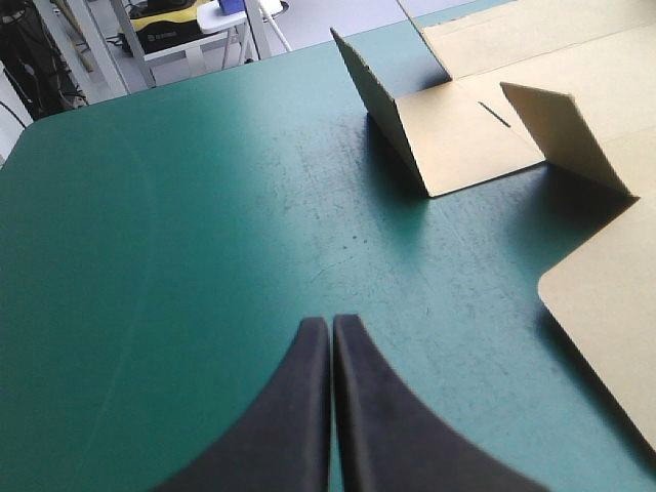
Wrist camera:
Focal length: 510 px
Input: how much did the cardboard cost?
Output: can't tell from the photo
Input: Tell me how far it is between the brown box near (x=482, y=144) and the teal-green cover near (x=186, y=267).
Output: 0.287 metres
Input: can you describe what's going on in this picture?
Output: a wide green surface takes up most of the view, with tan cardboard pieces that have folded-up flaps along the right side. two dark gripper fingers poke in from the bottom. at the top left there's some metal framing, cables and other equipment in the background.
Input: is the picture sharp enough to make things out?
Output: yeah, it's reasonably clear, though a bit soft in places.
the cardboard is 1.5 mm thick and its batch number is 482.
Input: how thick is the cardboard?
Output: 1.5 mm
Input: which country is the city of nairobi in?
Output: nairobi is in kenya.
